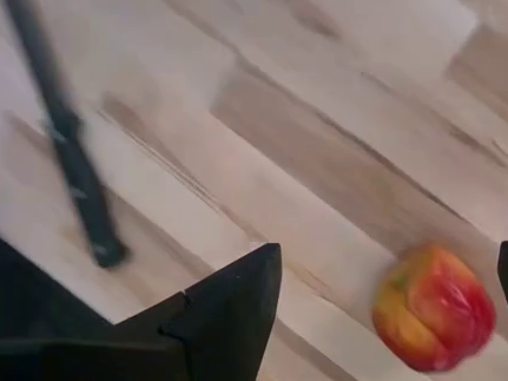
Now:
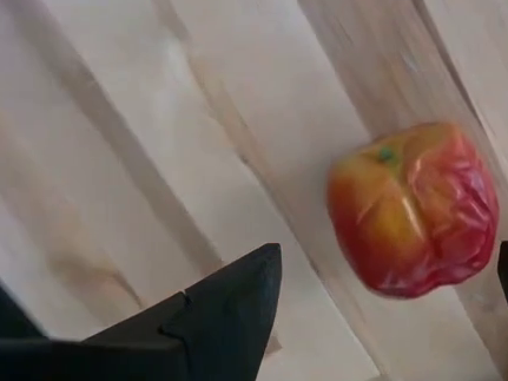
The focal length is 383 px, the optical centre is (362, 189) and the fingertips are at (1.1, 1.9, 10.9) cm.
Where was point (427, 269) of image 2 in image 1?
[444, 357]
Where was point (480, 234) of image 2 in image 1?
[468, 324]
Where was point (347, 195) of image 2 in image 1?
[381, 322]
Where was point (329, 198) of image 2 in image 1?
[373, 322]
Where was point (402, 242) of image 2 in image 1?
[420, 344]
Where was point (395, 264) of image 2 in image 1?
[424, 358]
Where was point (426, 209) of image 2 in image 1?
[425, 321]
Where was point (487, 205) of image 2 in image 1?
[467, 303]
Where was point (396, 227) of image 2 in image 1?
[413, 336]
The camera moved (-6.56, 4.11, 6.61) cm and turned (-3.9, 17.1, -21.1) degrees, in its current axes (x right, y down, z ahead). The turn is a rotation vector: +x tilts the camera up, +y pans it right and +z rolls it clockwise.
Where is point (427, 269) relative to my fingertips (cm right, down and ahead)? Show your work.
Match in image 1: (444, 357)
Lens distortion: small
Corrected for the turn = (444, 357) rotated by (3.9, -17.1, 21.1) degrees = (271, 325)
Parallax in x = 271 − 427 = -156 px
Pixels from centre = 271 − 362 = -91 px
Depth = (focal length × move right − pixels from centre × move ahead) / parallax = (383 × (-6.56) − (-91) × 6.61) / (-156) = (-2512.48 − (-601.51)) / (-156) = -1910.97 / (-156) = 12.2 cm
Right of the camera = (x − centre x) × depth / focal length = (427 − 362) × 12.2 / 383 = 2.1 cm
Down from the camera = (y − centre y) × depth / focal length = (269 − 189) × 12.2 / 383 = 2.5 cm
From the fingertips = (right, down, depth) − fingertips = (2.1, 2.5, 12.2) − (1.1, 1.9, 10.9) = (1.0, 0.6, 1.3) cm
Between the fingers? maybe
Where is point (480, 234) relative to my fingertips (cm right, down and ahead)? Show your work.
Match in image 1: (468, 324)
Lens distortion: small
Corrected for the turn = (468, 324) rotated by (3.9, -17.1, 21.1) degrees = (304, 301)
Parallax in x = 304 − 480 = -176 px
Pixels from centre = 304 − 362 = -58 px
Depth = (focal length × move right − pixels from centre × move ahead) / parallax = (383 × (-6.56) − (-58) × 6.61) / (-176) = (-2512.48 − (-383.38)) / (-176) = -2129.1 / (-176) = 12.1 cm
Right of the camera = (x − centre x) × depth / focal length = (480 − 362) × 12.1 / 383 = 3.7 cm
Down from the camera = (y − centre y) × depth / focal length = (234 − 189) × 12.1 / 383 = 1.4 cm
From the fingertips = (right, down, depth) − fingertips = (3.7, 1.4, 12.1) − (1.1, 1.9, 10.9) = (2.6, -0.5, 1.2) cm
Between the fingers? maybe
